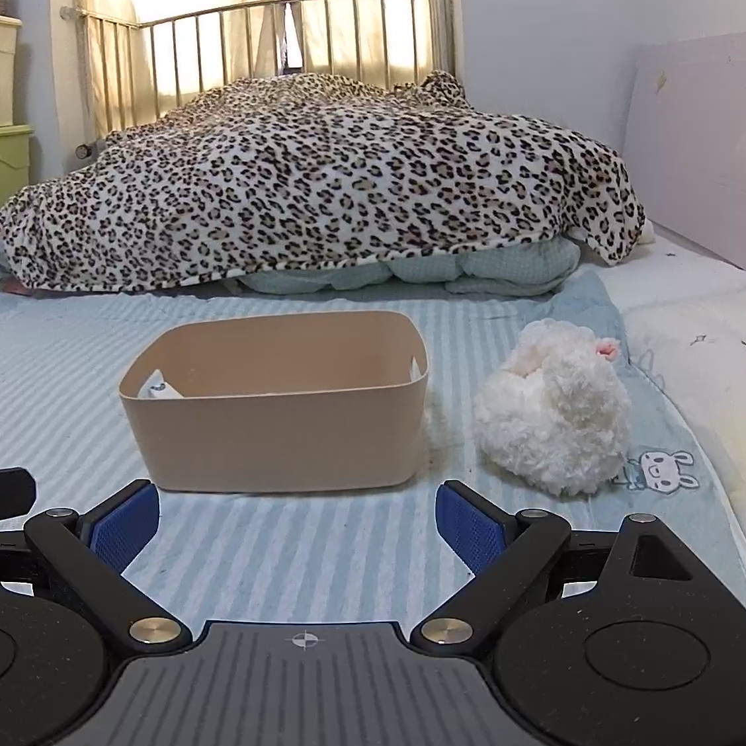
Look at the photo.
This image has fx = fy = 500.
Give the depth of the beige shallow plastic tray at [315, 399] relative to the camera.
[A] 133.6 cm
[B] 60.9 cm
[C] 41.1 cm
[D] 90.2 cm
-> [C]
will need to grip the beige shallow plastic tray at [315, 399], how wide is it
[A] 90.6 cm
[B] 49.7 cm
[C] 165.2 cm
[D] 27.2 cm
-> [D]
